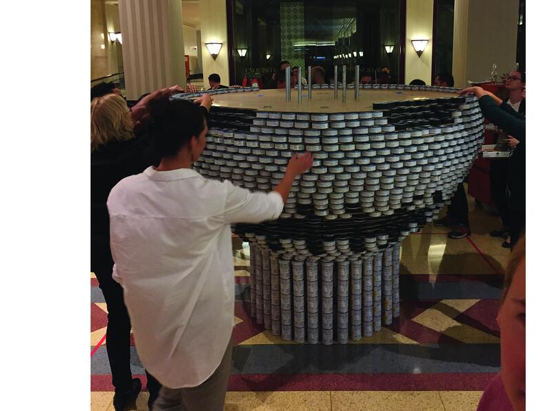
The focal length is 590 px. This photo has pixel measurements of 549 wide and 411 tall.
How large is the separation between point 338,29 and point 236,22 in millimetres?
1668

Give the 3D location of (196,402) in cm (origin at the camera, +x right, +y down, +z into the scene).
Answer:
(-16, 41, 122)

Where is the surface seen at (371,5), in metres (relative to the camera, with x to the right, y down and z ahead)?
(1.54, -3.19, 9.24)

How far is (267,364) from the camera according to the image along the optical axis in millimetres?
2030

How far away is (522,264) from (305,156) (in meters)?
0.49

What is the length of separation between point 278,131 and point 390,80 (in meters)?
8.17

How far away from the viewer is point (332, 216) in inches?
60.6

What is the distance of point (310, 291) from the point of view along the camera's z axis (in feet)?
6.89

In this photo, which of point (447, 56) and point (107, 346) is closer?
point (107, 346)

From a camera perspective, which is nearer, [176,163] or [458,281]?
[176,163]

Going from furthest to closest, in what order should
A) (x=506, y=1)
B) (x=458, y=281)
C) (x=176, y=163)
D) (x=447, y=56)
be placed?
(x=447, y=56)
(x=506, y=1)
(x=458, y=281)
(x=176, y=163)

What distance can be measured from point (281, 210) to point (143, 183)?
26 centimetres

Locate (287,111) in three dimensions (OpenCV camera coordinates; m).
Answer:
(0.03, -0.22, 1.37)

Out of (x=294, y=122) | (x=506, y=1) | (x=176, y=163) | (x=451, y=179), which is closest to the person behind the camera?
(x=176, y=163)

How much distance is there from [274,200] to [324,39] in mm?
8829

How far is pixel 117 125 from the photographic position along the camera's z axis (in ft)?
4.14

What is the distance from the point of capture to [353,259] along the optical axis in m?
2.02

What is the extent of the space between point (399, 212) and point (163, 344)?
87 cm

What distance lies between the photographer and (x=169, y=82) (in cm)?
225

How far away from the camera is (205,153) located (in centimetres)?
134

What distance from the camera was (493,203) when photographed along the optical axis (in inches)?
161

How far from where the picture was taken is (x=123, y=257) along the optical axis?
110 cm

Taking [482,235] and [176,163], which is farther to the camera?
[482,235]
